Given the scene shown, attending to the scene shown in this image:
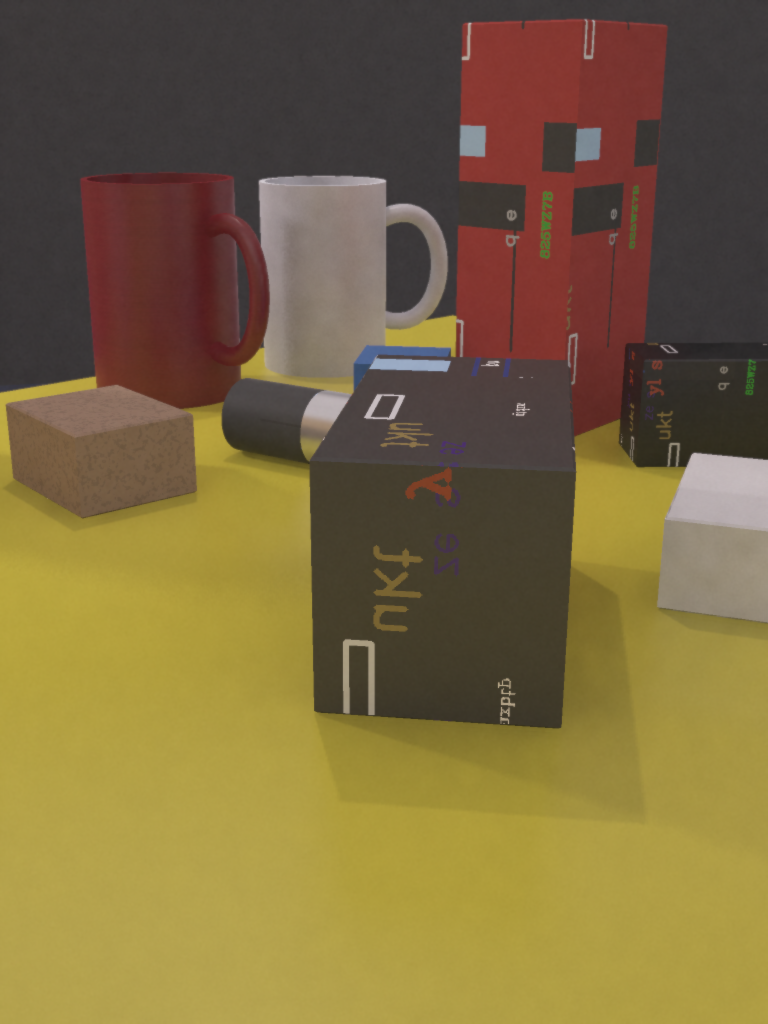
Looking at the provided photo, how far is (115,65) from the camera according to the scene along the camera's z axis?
119.31 inches

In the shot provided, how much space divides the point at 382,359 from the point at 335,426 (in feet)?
0.278

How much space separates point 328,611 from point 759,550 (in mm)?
143

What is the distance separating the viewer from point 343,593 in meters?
0.314

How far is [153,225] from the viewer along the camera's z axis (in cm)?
59.5

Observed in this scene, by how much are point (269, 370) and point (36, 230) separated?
262.7cm

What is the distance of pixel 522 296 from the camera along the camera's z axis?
564mm

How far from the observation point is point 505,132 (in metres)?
0.547

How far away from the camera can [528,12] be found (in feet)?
10.407

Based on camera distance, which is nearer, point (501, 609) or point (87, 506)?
point (501, 609)

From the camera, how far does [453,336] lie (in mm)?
806

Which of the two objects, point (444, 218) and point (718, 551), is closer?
point (718, 551)

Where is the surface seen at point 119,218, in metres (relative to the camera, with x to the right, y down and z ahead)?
(-0.129, -0.143, 0.596)

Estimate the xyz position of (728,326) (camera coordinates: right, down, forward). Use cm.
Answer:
(100.6, -54.1, 356.7)

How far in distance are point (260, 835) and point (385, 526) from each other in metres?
0.081

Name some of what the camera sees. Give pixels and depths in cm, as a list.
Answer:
- battery [279, 418]: 52.5 cm

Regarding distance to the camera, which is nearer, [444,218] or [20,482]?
[20,482]

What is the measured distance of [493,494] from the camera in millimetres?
300
